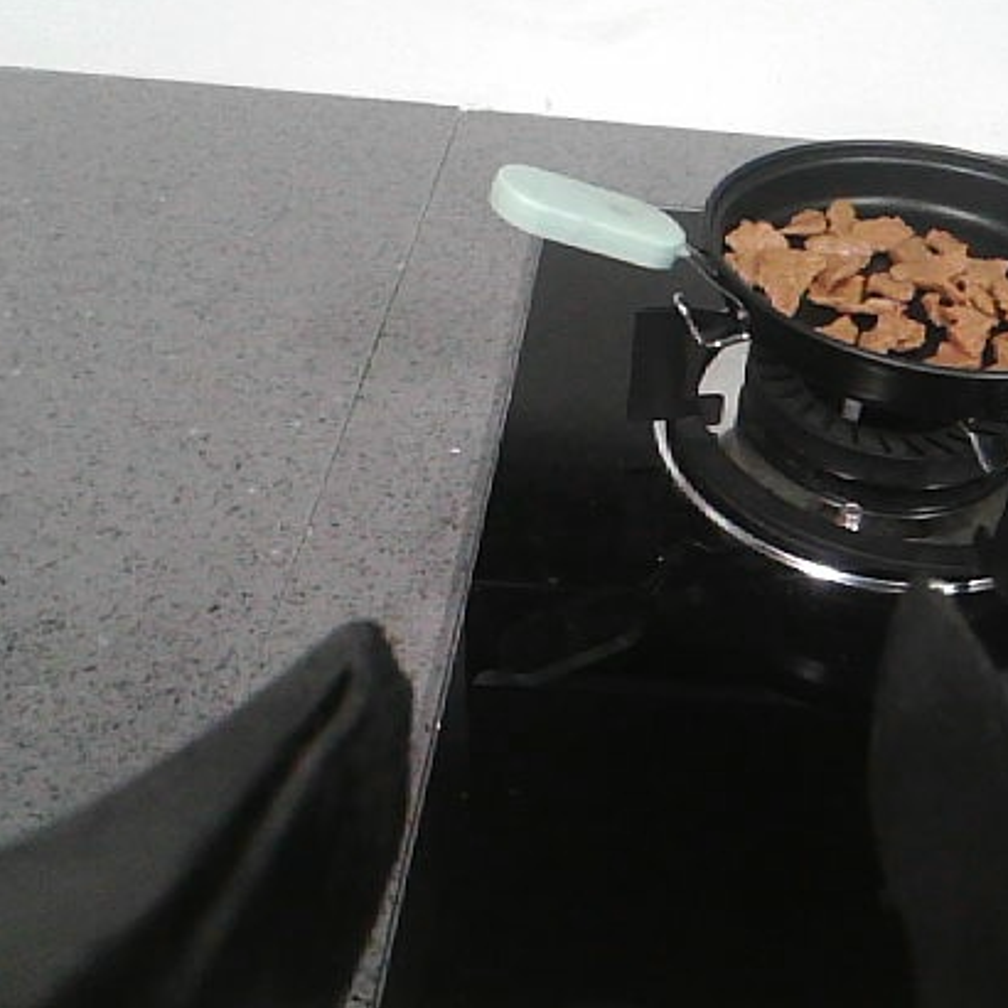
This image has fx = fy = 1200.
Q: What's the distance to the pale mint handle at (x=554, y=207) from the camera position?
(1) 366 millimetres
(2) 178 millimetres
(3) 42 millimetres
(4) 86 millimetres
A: 1
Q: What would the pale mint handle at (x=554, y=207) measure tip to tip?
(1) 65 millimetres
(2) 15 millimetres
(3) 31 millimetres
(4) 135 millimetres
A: 1
